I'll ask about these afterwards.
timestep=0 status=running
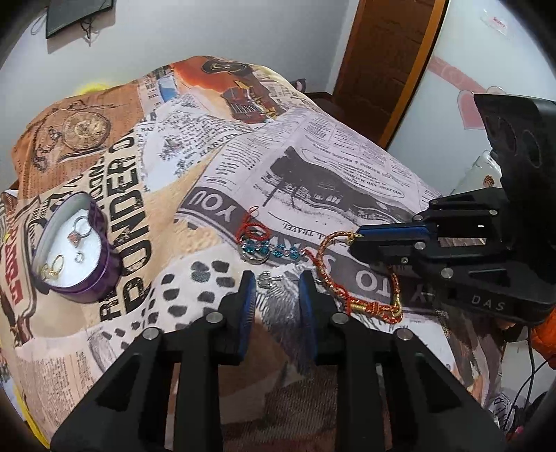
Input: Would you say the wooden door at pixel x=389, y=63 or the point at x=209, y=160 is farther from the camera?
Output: wooden door at pixel x=389, y=63
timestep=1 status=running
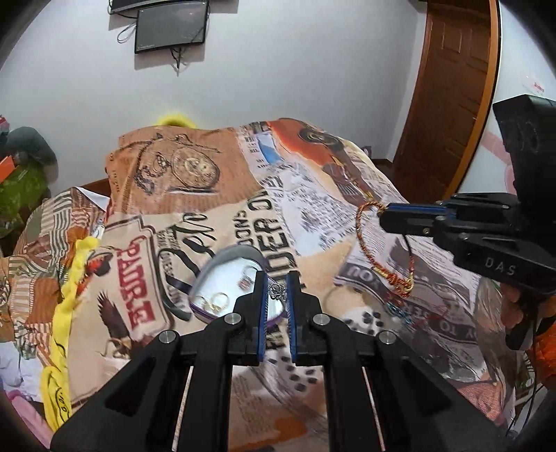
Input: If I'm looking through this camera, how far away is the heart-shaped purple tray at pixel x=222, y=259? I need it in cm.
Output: 24.1
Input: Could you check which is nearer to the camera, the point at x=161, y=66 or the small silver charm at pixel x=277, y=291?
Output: small silver charm at pixel x=277, y=291
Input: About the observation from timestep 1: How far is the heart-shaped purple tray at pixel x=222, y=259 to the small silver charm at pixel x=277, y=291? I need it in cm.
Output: 7.4
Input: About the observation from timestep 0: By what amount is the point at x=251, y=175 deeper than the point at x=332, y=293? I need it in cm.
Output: 5.9
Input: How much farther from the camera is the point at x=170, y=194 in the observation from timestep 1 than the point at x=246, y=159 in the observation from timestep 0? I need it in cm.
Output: 22.6
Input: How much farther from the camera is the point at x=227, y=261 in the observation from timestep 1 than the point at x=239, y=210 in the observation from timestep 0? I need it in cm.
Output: 8.7
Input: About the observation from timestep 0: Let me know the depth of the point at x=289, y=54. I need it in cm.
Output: 131.7
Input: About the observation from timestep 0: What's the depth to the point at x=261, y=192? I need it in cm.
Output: 17.6
